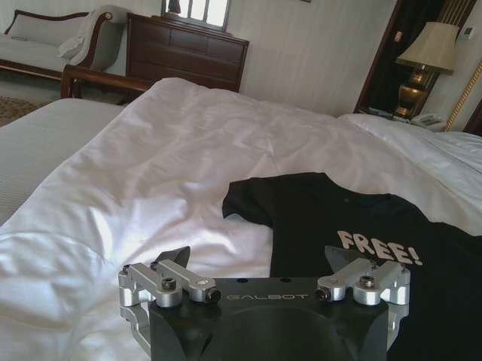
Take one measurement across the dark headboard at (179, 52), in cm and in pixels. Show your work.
Real span ≈ 114.3 cm
Edge pixels: (127, 45), (244, 62)
Span in pixels = √((244 - 127)² + (62 - 45)²) = 118 px
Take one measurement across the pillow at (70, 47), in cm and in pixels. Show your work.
Real span ≈ 26.4 cm
Edge pixels: (61, 57), (82, 36)
Span in pixels = √((82 - 61)² + (57 - 36)²) = 30 px
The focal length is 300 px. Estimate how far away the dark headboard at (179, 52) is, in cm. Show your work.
Distance = focal length · real span / span in pixels = 300 · 114.3 / 118 = 290.6 cm
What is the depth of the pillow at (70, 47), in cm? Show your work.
Distance = focal length · real span / span in pixels = 300 · 26.4 / 30 = 264.0 cm
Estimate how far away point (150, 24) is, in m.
2.767
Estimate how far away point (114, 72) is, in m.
3.146
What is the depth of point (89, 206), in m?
0.433
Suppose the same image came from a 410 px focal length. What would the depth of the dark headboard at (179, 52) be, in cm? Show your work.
Distance = focal length · real span / span in pixels = 410 · 114.3 / 118 = 397.1 cm
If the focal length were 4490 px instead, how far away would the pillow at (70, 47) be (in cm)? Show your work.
Distance = focal length · real span / span in pixels = 4490 · 26.4 / 30 = 3951.2 cm
